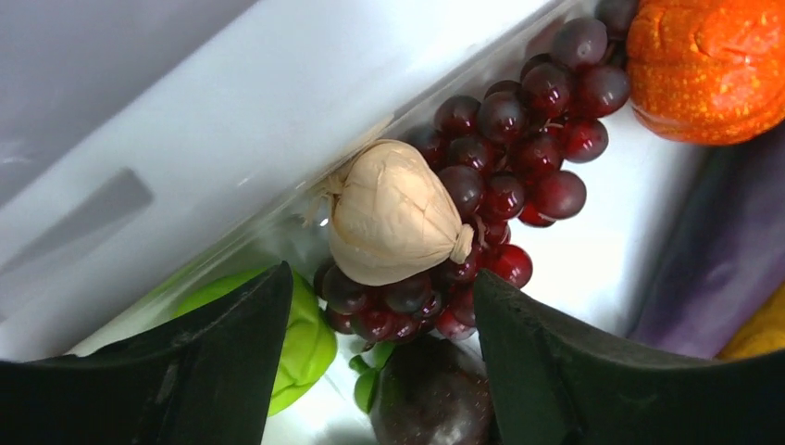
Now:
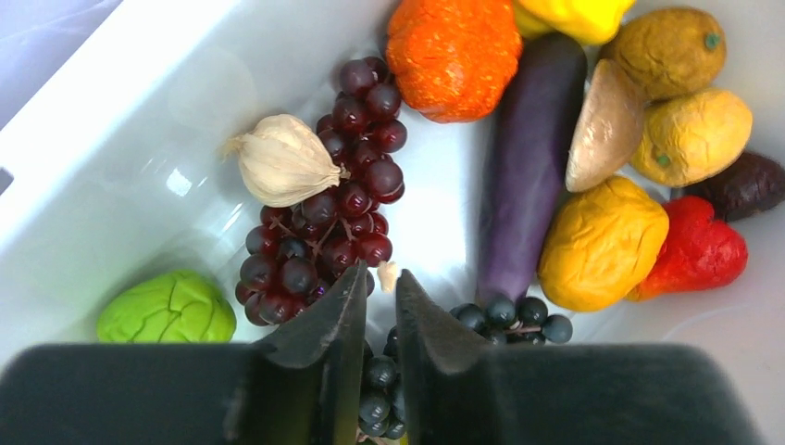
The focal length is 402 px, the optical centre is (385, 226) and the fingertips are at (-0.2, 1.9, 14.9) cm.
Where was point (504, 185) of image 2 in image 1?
[732, 239]
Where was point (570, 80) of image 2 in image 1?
out of view
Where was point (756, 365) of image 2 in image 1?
out of view
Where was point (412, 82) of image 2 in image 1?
[677, 81]
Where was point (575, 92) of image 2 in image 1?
out of view
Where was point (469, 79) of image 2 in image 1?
[775, 94]
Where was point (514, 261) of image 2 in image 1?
[705, 334]
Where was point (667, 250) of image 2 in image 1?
out of view
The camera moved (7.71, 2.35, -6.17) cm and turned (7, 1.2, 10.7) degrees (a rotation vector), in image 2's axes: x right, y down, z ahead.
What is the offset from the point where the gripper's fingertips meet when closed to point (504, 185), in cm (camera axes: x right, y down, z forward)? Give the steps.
In image 1: (732, 239)
Lens distortion: small
With the camera's turn undone = (732, 239) rotated by (-7, -1.2, -10.7) degrees = (719, 224)
Parallax in x = 719 - 504 = 215 px
Pixels from centre = 719 - 385 = 334 px
Depth = (focal length * move right - pixels from centre * move ahead) / parallax = (402 * 7.71 - 334 * (-6.17)) / 215 = (3099.42 - (-2060.78)) / 215 = 5160.2 / 215 = 24.0 cm
Right of the camera = (x - centre x) * depth / focal length = (504 - 385) * 24.0 / 402 = 7.1 cm
Down from the camera = (y - centre y) * depth / focal length = (185 - 226) * 24.0 / 402 = -2.4 cm
Offset = (right, down, depth) - fingertips = (7.1, -2.4, 24.0) - (-0.2, 1.9, 14.9) = (7.3, -4.3, 9.1) cm
Would closing now pinch that exact spot? no
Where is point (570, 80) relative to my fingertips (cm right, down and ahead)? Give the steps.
In image 1: out of view, so can't triangulate
Estimated depth ≈ 22.7 cm
Right of the camera ≈ 10.6 cm
Down from the camera ≈ -8.3 cm
Offset = (right, down, depth) - fingertips = (10.6, -8.3, 22.7) - (-0.2, 1.9, 14.9) = (10.8, -10.2, 7.8) cm
Would closing now pinch that exact spot? no
